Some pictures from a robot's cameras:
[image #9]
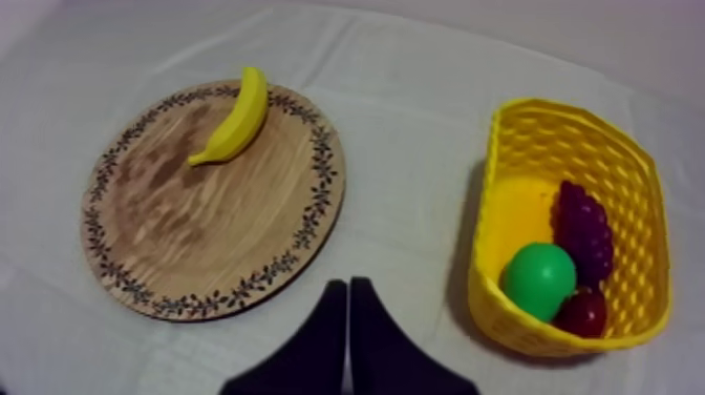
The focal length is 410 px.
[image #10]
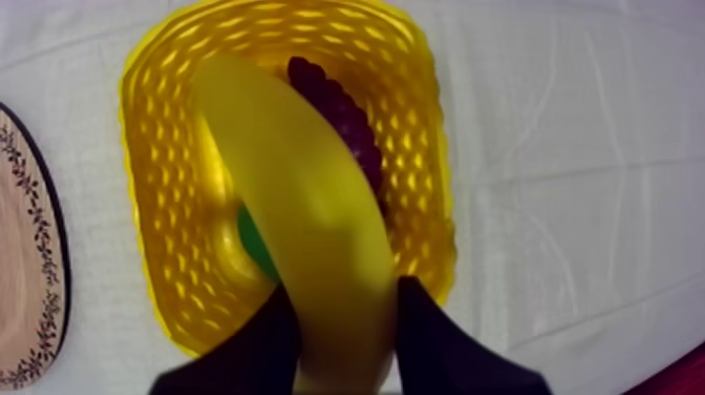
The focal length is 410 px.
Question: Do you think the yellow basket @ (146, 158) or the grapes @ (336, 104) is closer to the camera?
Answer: The yellow basket

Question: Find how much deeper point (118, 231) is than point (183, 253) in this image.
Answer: 5.8 cm

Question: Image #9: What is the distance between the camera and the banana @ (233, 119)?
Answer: 42.0 cm

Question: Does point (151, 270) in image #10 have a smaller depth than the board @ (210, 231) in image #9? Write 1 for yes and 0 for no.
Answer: 1

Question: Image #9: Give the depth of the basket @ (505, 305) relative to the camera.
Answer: 24.6 cm

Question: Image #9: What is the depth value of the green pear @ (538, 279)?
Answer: 31.2 cm

